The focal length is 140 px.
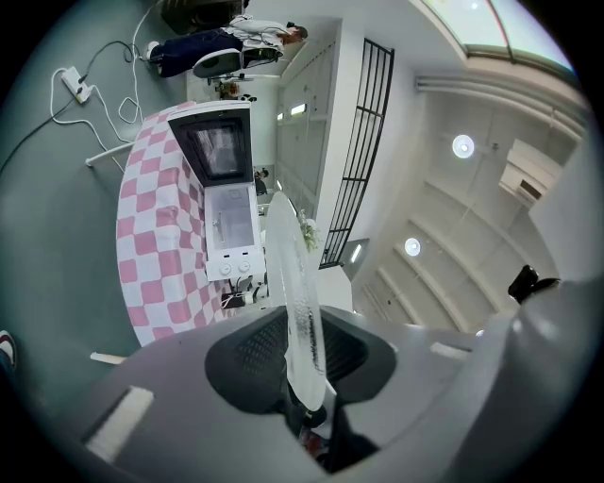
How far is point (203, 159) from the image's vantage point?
16.98 inches

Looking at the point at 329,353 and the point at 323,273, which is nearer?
the point at 329,353

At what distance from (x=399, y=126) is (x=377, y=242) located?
353.2 cm

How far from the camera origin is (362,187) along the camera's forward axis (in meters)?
3.197

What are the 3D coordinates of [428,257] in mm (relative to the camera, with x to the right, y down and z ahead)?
(4071, 545, 3569)

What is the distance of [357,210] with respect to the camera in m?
3.616

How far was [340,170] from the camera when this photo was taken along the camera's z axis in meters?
2.666

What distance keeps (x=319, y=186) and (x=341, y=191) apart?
62.2 cm

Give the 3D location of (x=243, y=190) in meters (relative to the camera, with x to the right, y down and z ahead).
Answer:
(-0.262, -0.236, 0.630)

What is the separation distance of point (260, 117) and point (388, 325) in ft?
18.823

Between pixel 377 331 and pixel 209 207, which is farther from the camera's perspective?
pixel 209 207

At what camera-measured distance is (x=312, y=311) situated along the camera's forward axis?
0.102 m

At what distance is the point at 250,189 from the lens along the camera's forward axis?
63.0 centimetres

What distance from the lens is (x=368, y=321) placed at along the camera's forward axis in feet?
0.253

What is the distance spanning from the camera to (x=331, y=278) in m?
4.379

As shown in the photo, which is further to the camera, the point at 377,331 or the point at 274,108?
the point at 274,108

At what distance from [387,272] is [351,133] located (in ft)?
16.726

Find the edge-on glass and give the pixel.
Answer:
(294, 292)
